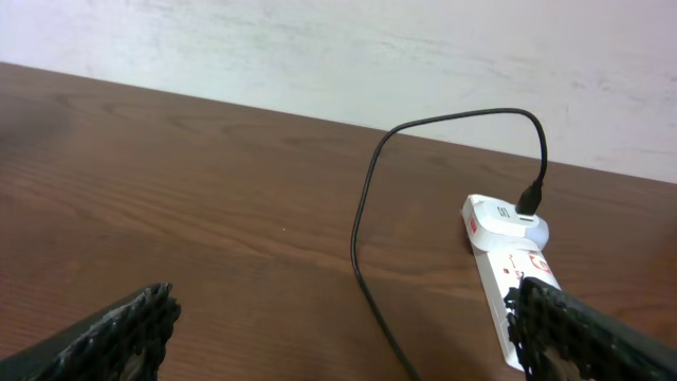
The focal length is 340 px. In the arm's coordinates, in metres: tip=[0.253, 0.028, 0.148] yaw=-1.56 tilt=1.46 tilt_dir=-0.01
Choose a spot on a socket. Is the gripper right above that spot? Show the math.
Socket: pixel (506, 219)
Spot straight below the gripper: below the picture
Offset right in the picture ≈ 0.170 m
Offset up in the picture ≈ 0.197 m
Picture right, in the arm's axes = (cos(yaw), sin(yaw)) = (cos(-1.56), sin(-1.56)) = (0.011, -1.000)
Picture up, in the arm's axes = (-sin(yaw), cos(yaw)) = (1.000, 0.011)
Move = offset right × picture right + offset up × picture up = 0.170 × (0.011, -1.000) + 0.197 × (1.000, 0.011) = (0.199, -0.168) m
New position = tip + move = (0.253, 0.028) + (0.199, -0.168) = (0.452, -0.140) m
Distance to move = √(0.199² + (-0.168)²) = 0.260 m
Lined up (within 0.02 m)? 0.260 ≥ 0.02, so no
